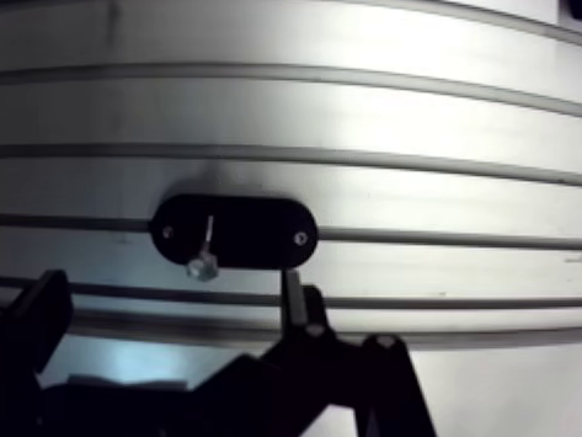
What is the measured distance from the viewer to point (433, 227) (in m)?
0.303

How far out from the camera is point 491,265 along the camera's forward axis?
0.316 metres

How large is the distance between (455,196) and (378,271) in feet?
0.237

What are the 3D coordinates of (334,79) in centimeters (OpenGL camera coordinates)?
(2.7, 8.4, -27.7)

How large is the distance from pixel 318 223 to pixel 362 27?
0.125 metres

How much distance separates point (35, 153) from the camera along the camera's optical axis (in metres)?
0.279

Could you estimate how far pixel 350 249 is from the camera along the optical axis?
0.306m

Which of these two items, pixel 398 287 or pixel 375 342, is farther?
pixel 398 287

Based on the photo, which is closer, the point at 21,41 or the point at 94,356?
the point at 21,41

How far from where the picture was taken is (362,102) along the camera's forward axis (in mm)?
276

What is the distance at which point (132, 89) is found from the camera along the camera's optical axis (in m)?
0.266

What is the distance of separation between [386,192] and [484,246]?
0.085 metres

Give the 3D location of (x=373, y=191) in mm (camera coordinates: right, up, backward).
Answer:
(52, 17, -294)

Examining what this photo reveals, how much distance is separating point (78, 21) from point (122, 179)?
0.345ft

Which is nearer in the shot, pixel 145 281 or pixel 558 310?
pixel 145 281

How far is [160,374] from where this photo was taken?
1.046 feet

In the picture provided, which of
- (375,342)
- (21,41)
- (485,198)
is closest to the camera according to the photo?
(375,342)

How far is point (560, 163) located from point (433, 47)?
0.124 metres

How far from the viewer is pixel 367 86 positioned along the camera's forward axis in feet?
0.898

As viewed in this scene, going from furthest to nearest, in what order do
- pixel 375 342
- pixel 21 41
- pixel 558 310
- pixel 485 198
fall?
pixel 558 310 → pixel 485 198 → pixel 21 41 → pixel 375 342

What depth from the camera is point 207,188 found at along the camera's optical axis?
0.948ft

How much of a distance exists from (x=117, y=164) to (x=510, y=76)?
25.7cm

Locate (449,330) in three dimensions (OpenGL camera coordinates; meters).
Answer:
(0.120, -0.083, -0.333)
